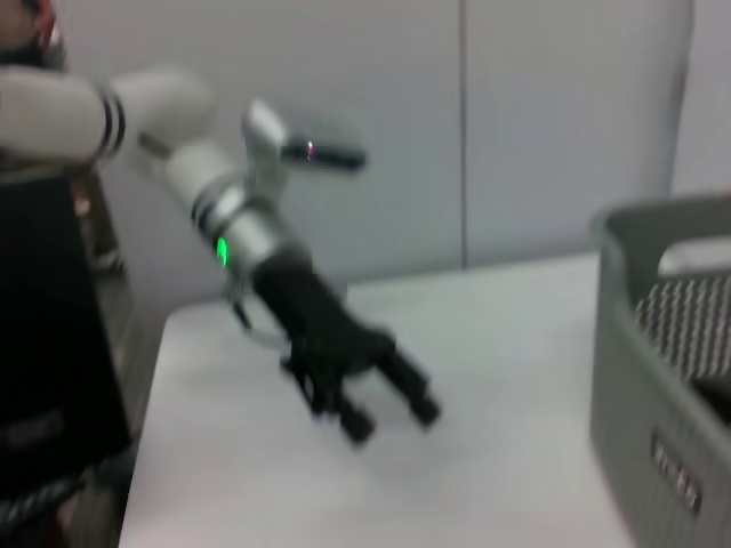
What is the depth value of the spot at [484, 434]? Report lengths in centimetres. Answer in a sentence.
Along the camera's viewing axis, the spot at [484, 434] is 56.9 centimetres out.
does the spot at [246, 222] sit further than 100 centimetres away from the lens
No
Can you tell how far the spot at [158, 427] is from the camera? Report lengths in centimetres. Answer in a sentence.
In this image, the depth of the spot at [158, 427] is roughly 61.0 centimetres.
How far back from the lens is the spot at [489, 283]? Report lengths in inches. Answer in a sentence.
The camera sees the spot at [489, 283] at a depth of 31.0 inches.
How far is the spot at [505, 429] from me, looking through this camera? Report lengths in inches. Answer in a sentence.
Relative to the camera, the spot at [505, 429] sits at a depth of 22.6 inches.
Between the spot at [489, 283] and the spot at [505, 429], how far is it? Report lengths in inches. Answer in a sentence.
In the real scene, the spot at [505, 429] and the spot at [489, 283] are separated by 9.7 inches, point to point.
